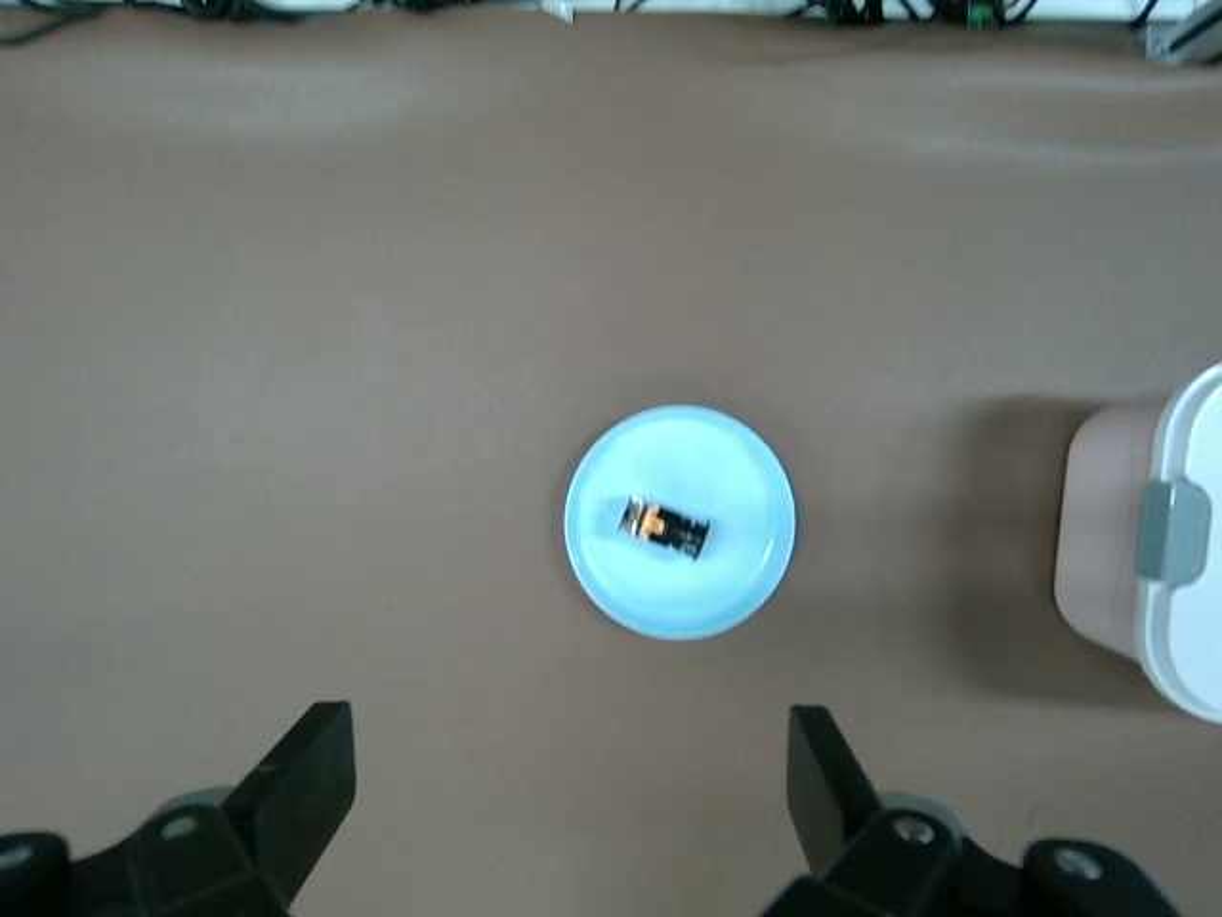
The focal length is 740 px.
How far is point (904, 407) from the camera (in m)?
0.61
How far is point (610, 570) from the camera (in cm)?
60.7
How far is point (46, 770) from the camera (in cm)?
60.3
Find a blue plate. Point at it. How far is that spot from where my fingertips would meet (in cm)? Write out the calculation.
Where the fingertips would meet: pixel (570, 746), depth ≈ 16.4 cm
Blue plate: pixel (680, 457), depth ≈ 60.6 cm
Forward = object depth − fingertip depth = 60.6 − 16.4 = 44.2 cm
Right of the fingertips ≈ 6.2 cm
Down from the fingertips ≈ -7.0 cm
Distance = √(forward² + right² + down²) = √(44.2² + 6.2² + (-7.0)²) = 45.2 cm
